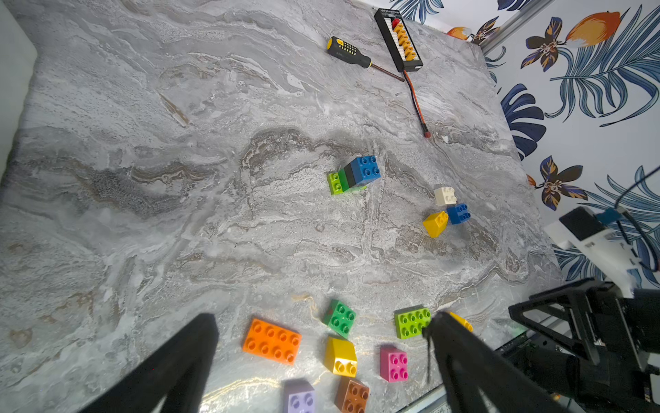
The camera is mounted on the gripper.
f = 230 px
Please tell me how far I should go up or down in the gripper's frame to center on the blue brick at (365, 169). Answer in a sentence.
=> The gripper's vertical error to the blue brick at (365, 169), expressed in its own frame, is 26 mm down.
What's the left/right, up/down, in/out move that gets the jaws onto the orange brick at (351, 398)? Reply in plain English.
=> 33 mm right, 248 mm down and 85 mm forward in the gripper frame.
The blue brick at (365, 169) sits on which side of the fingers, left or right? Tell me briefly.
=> Right, no doubt.
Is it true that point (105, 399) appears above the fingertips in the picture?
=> No.
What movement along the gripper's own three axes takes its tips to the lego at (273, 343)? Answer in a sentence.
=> You'd move 60 mm left, 178 mm down and 106 mm forward.
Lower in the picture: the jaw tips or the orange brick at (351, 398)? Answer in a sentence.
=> In the picture, the orange brick at (351, 398) appears lower than the jaw tips.
